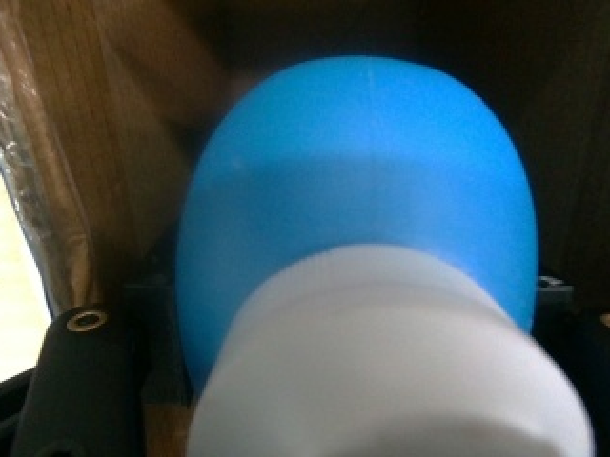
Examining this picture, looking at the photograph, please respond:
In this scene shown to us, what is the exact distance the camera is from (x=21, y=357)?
287 mm

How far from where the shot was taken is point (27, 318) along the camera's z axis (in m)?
0.276

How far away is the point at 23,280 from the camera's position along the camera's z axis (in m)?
0.265

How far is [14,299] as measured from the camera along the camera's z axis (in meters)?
0.270

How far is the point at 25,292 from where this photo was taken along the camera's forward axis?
268 mm

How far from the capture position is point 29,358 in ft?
0.945
